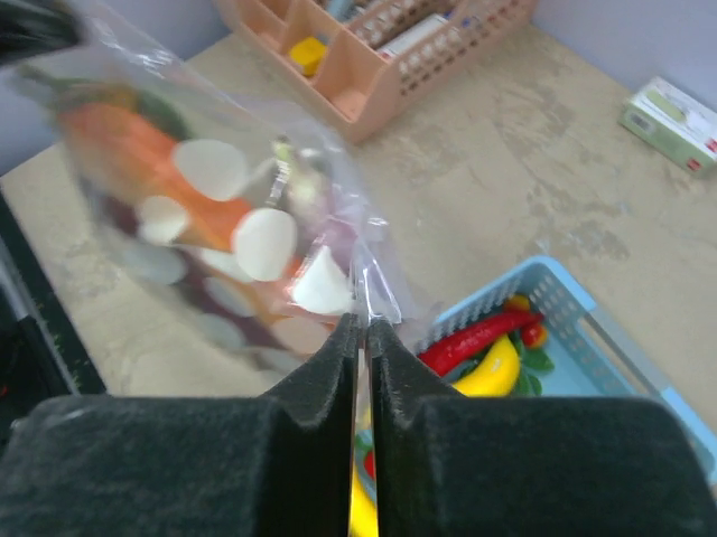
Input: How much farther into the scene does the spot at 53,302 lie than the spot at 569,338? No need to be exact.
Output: 10 centimetres.
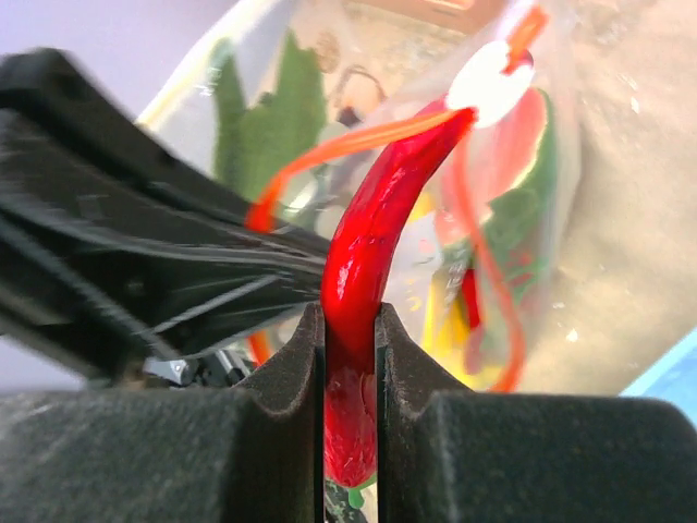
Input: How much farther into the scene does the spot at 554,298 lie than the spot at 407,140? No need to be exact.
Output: 17 centimetres.
